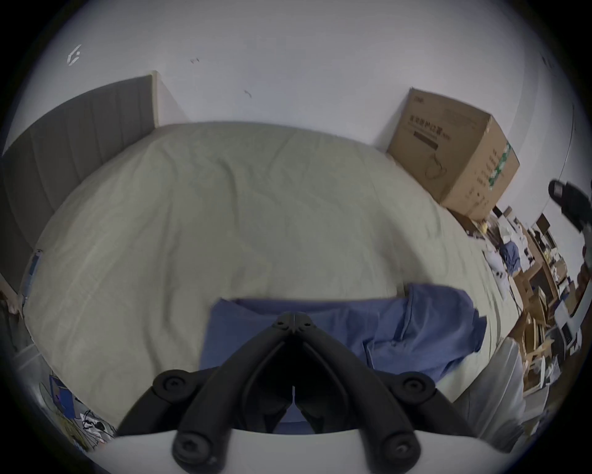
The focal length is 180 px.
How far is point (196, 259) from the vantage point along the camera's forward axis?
22.6 centimetres

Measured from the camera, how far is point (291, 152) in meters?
0.553

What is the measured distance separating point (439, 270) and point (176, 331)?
1.626 feet

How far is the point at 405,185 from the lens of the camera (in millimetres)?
603

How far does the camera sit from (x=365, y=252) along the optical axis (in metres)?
0.301

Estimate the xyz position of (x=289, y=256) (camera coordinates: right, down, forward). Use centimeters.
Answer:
(-1.1, 2.9, 26.3)

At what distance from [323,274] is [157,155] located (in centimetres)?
62.2

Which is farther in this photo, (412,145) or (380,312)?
(412,145)

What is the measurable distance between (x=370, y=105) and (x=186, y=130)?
1.012 m

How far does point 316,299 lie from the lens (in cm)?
22.5

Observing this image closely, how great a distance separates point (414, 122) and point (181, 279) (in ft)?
3.949

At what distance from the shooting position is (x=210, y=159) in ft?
1.416

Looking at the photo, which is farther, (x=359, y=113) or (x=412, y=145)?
(x=359, y=113)

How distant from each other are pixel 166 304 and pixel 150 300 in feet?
0.087

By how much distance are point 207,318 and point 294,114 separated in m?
1.024

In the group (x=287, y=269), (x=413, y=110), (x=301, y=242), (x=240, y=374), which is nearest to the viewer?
(x=240, y=374)

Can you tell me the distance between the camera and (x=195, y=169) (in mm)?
386

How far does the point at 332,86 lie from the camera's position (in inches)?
27.99

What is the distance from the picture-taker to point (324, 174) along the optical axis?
1.573ft

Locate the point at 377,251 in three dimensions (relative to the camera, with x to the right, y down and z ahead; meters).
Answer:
(0.154, 0.027, 0.308)

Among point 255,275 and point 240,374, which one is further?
point 255,275

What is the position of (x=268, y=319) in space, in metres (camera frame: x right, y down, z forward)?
(-0.032, 0.093, 0.185)

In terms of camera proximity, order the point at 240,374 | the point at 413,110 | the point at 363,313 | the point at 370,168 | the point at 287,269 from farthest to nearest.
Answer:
the point at 413,110, the point at 370,168, the point at 287,269, the point at 363,313, the point at 240,374
